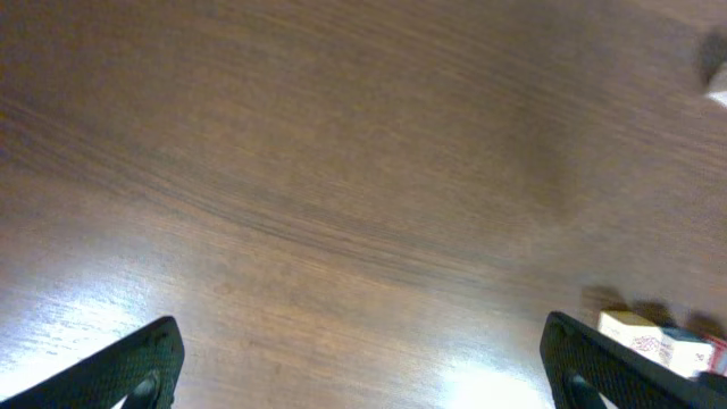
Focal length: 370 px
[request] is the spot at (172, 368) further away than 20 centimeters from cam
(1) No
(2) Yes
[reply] 1
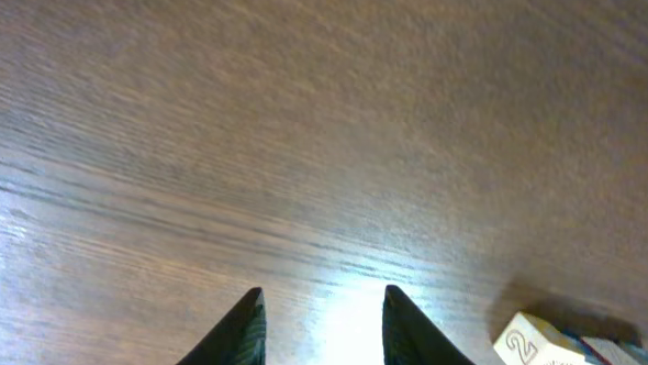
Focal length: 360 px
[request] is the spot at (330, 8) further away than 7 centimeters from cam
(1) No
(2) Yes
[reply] 2
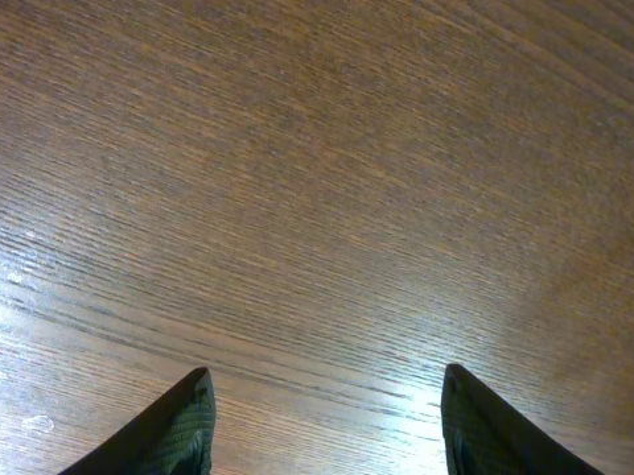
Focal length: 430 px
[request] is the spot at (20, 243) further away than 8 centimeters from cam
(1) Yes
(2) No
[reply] 1
